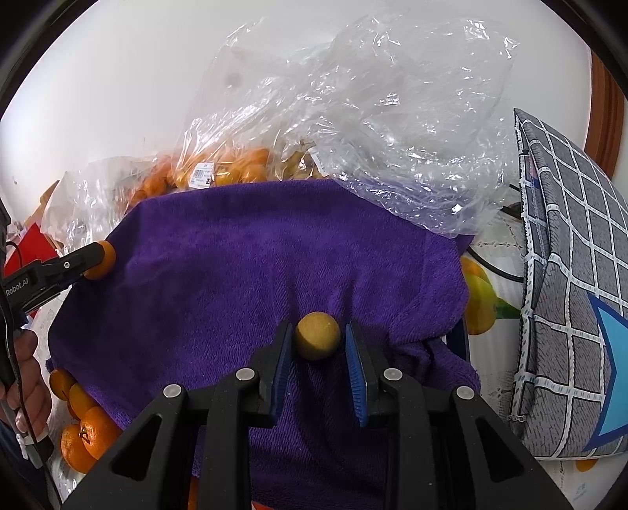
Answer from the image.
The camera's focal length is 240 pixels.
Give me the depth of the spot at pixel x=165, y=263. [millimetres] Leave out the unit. 200
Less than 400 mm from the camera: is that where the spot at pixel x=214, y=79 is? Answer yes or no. yes
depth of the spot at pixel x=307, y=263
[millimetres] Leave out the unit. 172
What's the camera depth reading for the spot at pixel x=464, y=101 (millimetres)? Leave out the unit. 117
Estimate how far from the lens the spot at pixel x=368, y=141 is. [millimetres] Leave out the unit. 183
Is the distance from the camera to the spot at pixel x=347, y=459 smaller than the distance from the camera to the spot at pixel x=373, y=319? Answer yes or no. yes
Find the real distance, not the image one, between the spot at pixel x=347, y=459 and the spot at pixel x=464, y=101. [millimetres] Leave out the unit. 224
